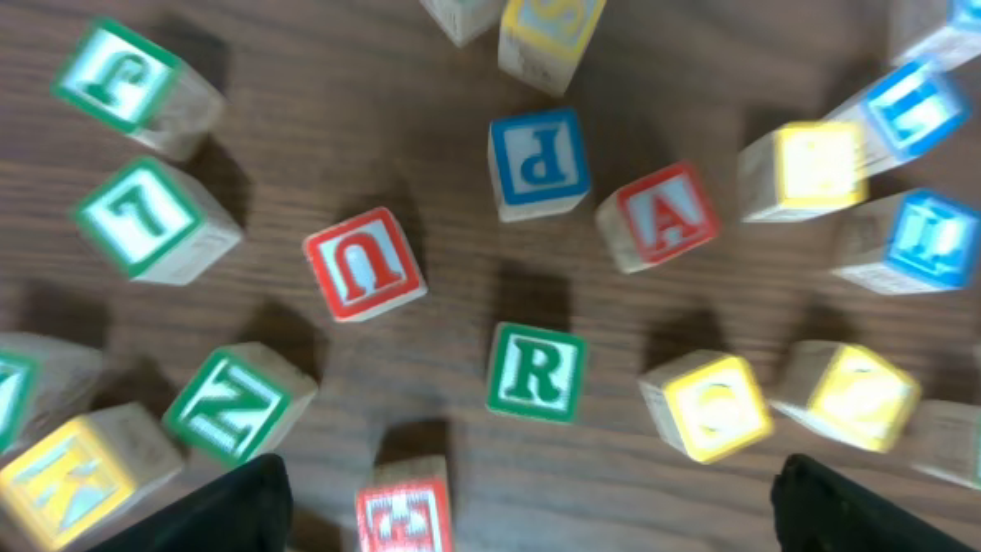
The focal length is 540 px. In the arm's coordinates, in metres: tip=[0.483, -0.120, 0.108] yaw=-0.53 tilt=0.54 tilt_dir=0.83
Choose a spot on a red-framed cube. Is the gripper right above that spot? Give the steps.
Red-framed cube: pixel (361, 257)
Going straight down, the gripper lands at: (494, 416)
Gap right in the image ≈ -0.043 m
Gap up in the image ≈ 0.052 m
Image right, in the arm's axes = (cos(yaw), sin(yaw)) = (cos(-0.53), sin(-0.53)) = (0.863, -0.506)
Image up, in the arm's axes = (-sin(yaw), cos(yaw)) = (0.506, 0.863)
Move = gap right * image right + gap up * image up = -0.043 * (0.863, -0.506) + 0.052 * (0.506, 0.863) = (-0.011, 0.067) m
New position = tip + move = (0.483, -0.120) + (-0.011, 0.067) = (0.472, -0.053) m
Distance to move = sqrt((-0.011)^2 + 0.067^2) = 0.068 m
Lined up (within 0.02 m)? 0.068 >= 0.02, so no
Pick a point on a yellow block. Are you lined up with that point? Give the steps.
Yellow block: pixel (716, 402)
Going straight down, the gripper lands at: (494, 416)
Gap right in the image ≈ 0.077 m
Gap up in the image ≈ 0.005 m
Image right, in the arm's axes = (cos(yaw), sin(yaw)) = (cos(-0.53), sin(-0.53)) = (0.863, -0.506)
Image up, in the arm's axes = (-sin(yaw), cos(yaw)) = (0.506, 0.863)
Move = gap right * image right + gap up * image up = 0.077 * (0.863, -0.506) + 0.005 * (0.506, 0.863) = (0.069, -0.035) m
New position = tip + move = (0.483, -0.120) + (0.069, -0.035) = (0.552, -0.155) m
Distance to move = sqrt(0.069^2 + (-0.035)^2) = 0.077 m
Lined up (within 0.02 m)? 0.077 >= 0.02, so no
